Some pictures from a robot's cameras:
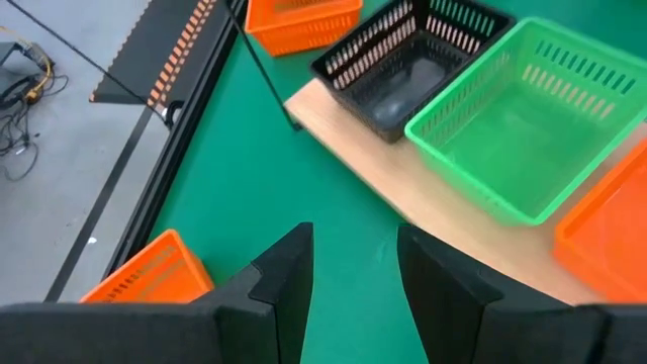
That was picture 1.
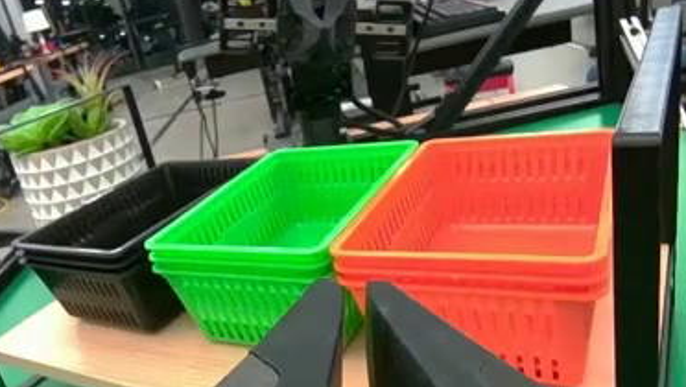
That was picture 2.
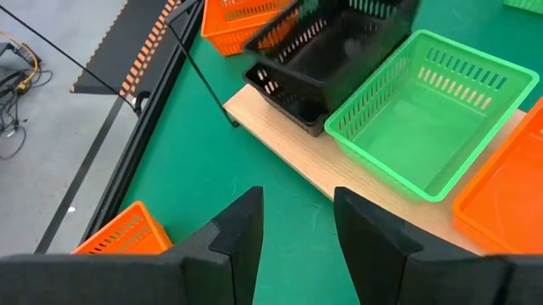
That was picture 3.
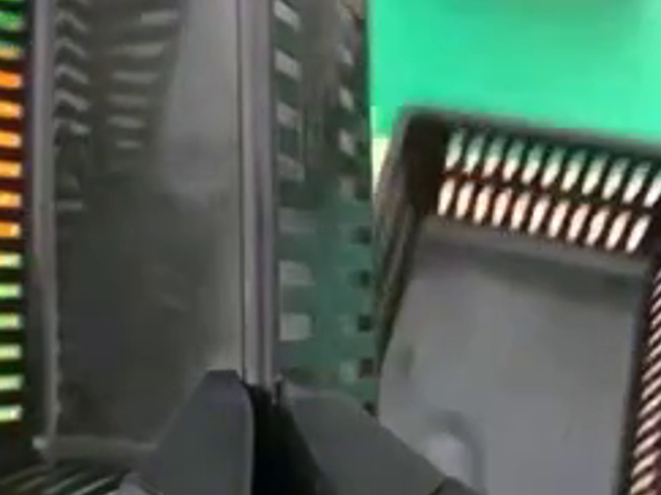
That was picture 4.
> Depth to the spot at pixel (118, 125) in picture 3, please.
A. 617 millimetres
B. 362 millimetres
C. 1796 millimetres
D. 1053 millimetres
C. 1796 millimetres
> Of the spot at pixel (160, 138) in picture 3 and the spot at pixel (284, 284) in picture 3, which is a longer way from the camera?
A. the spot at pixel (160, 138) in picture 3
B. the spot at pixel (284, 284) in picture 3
A. the spot at pixel (160, 138) in picture 3
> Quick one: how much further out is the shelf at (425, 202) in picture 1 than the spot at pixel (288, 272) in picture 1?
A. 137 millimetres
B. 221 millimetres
B. 221 millimetres
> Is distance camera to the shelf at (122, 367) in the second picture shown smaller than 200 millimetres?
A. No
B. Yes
A. No
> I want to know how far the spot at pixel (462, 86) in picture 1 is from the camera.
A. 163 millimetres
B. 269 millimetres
B. 269 millimetres
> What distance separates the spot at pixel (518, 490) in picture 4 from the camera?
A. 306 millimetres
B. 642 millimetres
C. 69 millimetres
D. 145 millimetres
A. 306 millimetres
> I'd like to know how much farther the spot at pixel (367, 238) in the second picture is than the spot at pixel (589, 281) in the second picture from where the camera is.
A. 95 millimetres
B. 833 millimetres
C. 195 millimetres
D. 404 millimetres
A. 95 millimetres
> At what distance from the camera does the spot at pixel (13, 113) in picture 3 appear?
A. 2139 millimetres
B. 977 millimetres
A. 2139 millimetres
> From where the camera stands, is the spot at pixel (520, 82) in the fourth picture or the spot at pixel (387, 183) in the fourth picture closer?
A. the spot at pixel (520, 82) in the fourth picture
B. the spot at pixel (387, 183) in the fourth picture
B. the spot at pixel (387, 183) in the fourth picture
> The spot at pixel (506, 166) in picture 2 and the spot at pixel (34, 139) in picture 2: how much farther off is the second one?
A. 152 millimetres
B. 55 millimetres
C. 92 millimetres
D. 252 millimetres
D. 252 millimetres
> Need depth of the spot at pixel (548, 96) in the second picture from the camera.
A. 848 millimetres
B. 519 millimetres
A. 848 millimetres
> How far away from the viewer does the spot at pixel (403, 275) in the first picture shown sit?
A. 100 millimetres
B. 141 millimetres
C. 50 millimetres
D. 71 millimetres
A. 100 millimetres
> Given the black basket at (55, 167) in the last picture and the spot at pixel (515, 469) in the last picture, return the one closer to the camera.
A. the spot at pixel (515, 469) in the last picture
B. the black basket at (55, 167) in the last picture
B. the black basket at (55, 167) in the last picture
